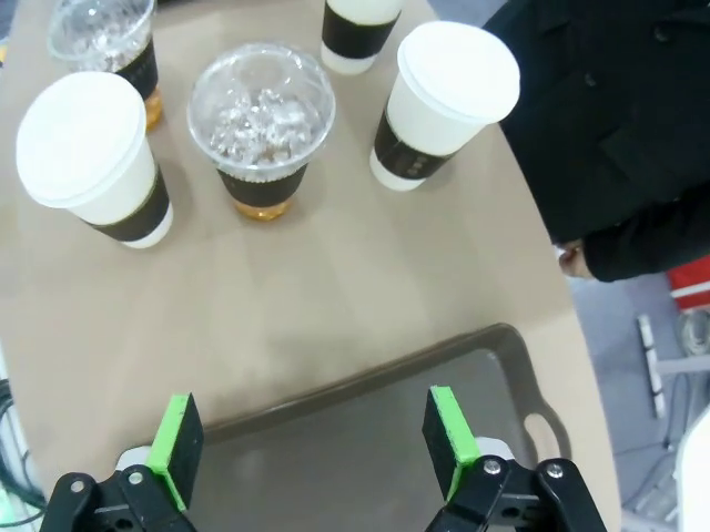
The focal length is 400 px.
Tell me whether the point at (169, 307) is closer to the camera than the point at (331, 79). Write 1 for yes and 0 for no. 1
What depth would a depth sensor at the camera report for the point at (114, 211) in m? 0.231 m
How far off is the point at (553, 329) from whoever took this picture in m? 0.399 m
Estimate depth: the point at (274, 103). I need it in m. 0.203 m
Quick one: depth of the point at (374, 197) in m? 0.387 m
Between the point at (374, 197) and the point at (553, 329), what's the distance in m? 0.238 m
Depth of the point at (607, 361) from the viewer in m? 1.546 m
